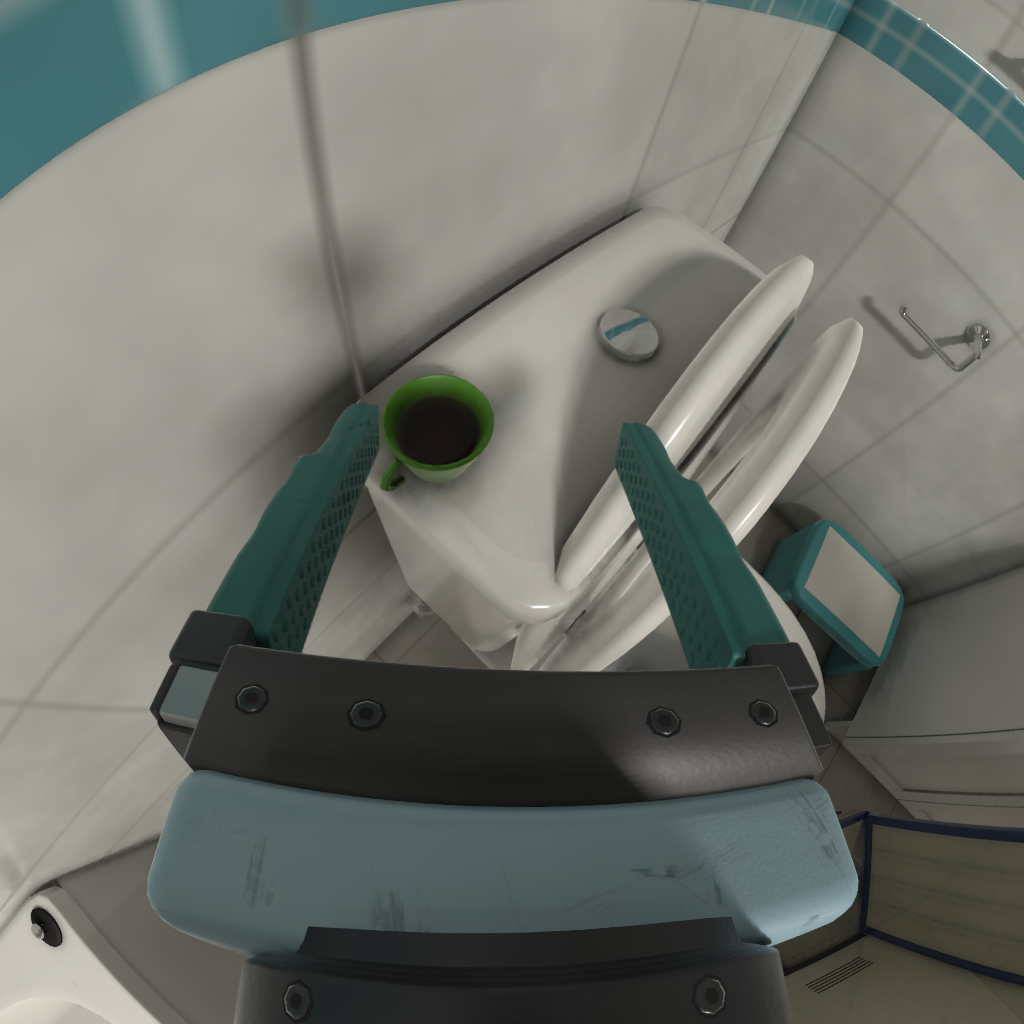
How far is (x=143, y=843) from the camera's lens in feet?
1.80

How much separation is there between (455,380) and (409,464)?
0.05 metres

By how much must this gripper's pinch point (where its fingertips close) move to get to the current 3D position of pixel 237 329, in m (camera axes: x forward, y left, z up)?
(0.020, 0.115, 0.053)

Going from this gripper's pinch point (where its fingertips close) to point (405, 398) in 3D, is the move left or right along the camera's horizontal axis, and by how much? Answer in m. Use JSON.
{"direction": "left", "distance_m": 0.051}

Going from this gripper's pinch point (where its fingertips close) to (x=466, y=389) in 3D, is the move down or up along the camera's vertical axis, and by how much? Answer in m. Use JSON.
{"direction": "up", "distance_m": 0.037}

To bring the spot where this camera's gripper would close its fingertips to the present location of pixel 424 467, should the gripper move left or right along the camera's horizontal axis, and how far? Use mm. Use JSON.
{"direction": "left", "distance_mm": 37}

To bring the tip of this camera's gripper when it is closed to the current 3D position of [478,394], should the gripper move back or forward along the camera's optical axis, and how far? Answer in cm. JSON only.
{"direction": "forward", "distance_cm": 8.5}

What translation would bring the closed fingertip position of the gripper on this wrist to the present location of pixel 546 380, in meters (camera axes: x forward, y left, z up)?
(0.137, -0.025, 0.055)

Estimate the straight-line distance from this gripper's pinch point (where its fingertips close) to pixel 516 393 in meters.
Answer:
0.14

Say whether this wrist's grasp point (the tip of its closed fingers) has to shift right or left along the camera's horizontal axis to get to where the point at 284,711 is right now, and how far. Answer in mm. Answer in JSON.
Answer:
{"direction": "left", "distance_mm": 24}

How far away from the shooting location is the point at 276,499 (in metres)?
0.11

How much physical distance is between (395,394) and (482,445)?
0.05m

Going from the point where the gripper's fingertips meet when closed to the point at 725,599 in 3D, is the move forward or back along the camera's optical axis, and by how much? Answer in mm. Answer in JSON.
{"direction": "back", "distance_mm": 72}

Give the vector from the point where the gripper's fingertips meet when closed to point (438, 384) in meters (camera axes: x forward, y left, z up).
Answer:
(0.089, 0.034, 0.040)

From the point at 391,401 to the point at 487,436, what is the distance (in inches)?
2.04

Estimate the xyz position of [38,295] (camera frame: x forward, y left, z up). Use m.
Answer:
(0.096, 0.147, 0.067)

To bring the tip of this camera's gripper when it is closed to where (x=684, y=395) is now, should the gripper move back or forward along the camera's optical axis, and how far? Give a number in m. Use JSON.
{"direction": "forward", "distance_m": 0.039}

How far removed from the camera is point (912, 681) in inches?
32.90

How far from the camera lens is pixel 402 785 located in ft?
0.16

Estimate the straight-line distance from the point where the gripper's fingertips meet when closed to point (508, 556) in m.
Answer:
0.11
